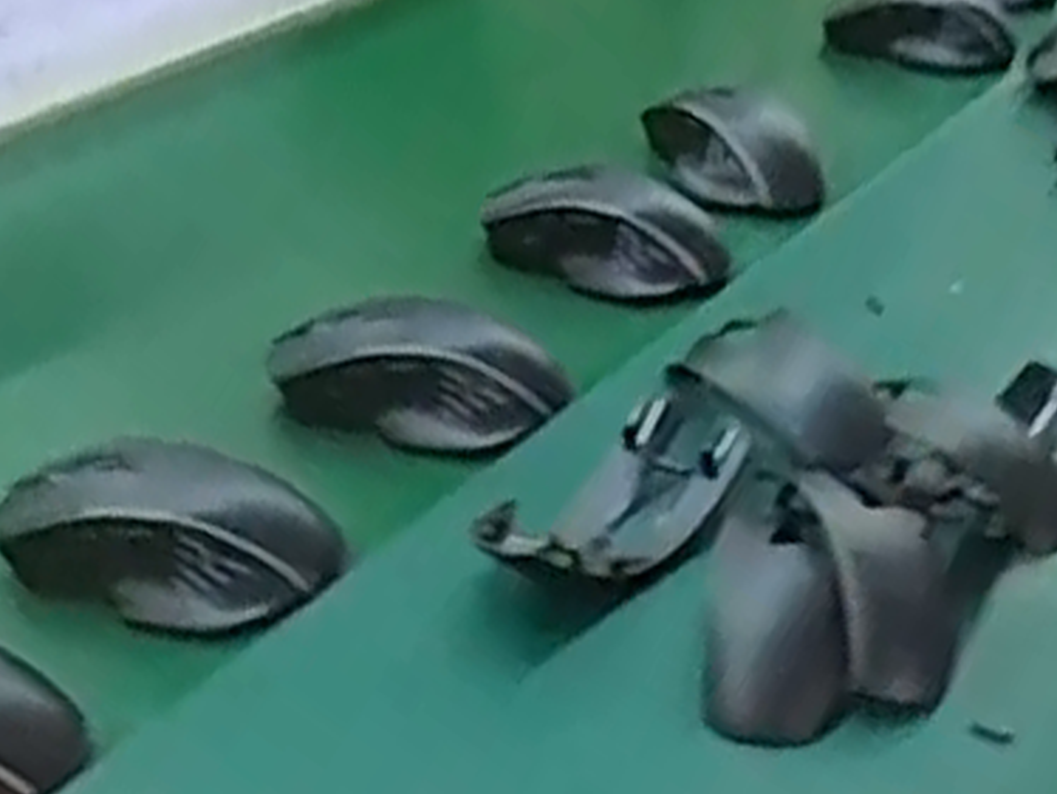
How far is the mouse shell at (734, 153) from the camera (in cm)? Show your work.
Endpoints: (645, 138), (822, 163)
Real size: about 9.1 cm
Apparent size = sqrt((822 - 645)^2 + (163 - 138)^2) = 179 px
Focal length: about 1690 px
Distance = focal length * real size / apparent size = 1690 * 9.1 / 179 = 85.9 cm
